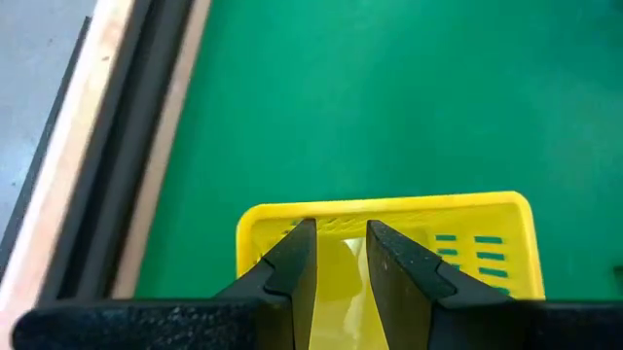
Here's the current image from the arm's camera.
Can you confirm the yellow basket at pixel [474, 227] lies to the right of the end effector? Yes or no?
Yes
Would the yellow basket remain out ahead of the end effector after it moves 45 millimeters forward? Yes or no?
No
